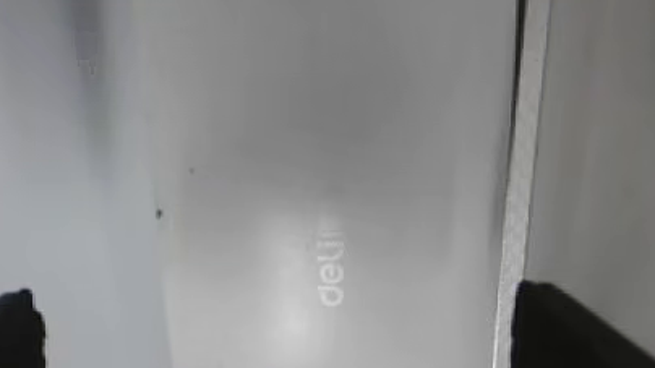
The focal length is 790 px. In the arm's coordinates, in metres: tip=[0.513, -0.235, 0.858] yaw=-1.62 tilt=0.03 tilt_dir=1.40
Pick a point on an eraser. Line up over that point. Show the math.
Eraser: pixel (328, 156)
Spot straight below the gripper: (275, 267)
Offset right in the image ≈ 0.009 m
Offset up in the image ≈ 0.021 m
Image right, in the arm's axes = (cos(yaw), sin(yaw)) = (cos(-1.62), sin(-1.62)) = (-0.049, -0.999)
Image up, in the arm's axes = (-sin(yaw), cos(yaw)) = (0.999, -0.049)
Move = offset right × image right + offset up × image up = 0.009 × (-0.049, -0.999) + 0.021 × (0.999, -0.049) = (0.021, -0.010) m
Goal = tip + move = (0.513, -0.235) + (0.021, -0.010) = (0.534, -0.245) m
Distance to move = √(0.021² + (-0.010)²) = 0.023 m
Lined up before the move (within 0.02 m)? 0.023 ≥ 0.02, so no
